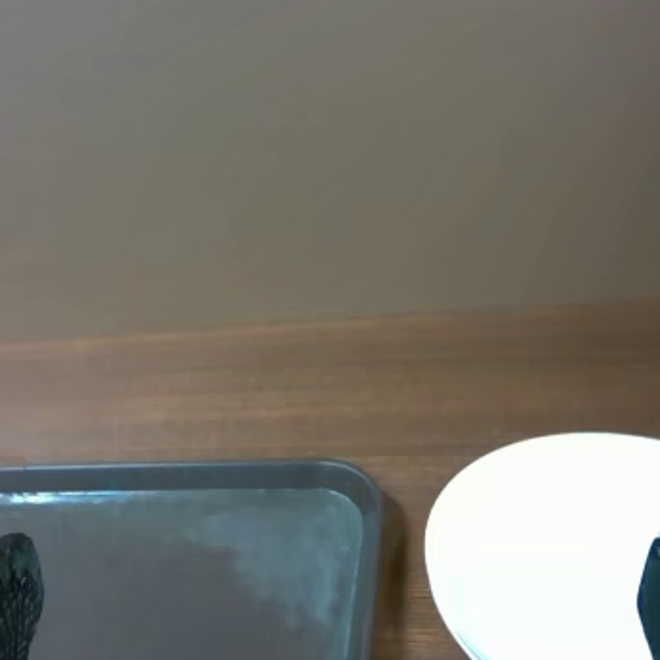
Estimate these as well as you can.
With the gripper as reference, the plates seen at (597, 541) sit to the right.
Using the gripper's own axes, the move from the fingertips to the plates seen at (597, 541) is 131 mm to the right, 157 mm down and 176 mm forward.
